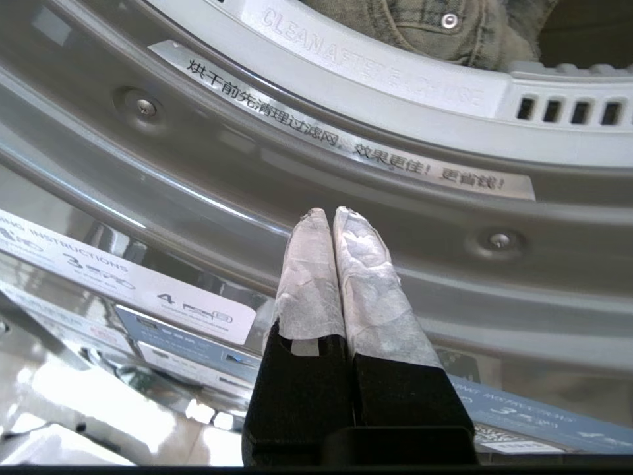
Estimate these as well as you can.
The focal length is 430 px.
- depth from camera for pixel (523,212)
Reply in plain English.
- That's 17.1 cm.
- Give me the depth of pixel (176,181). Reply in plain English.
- The depth is 19.8 cm.
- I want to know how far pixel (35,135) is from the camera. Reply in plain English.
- Pixel (35,135) sits about 18.3 cm away.
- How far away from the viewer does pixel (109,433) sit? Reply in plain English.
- The camera is 122.4 cm from pixel (109,433).
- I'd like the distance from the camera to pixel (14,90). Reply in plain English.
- About 17.7 cm.
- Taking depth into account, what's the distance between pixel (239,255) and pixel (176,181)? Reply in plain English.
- About 4.7 cm, straight-line.
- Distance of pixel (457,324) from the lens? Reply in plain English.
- I'd estimate 21.6 cm.
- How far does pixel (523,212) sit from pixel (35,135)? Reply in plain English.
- It's about 20.5 cm.
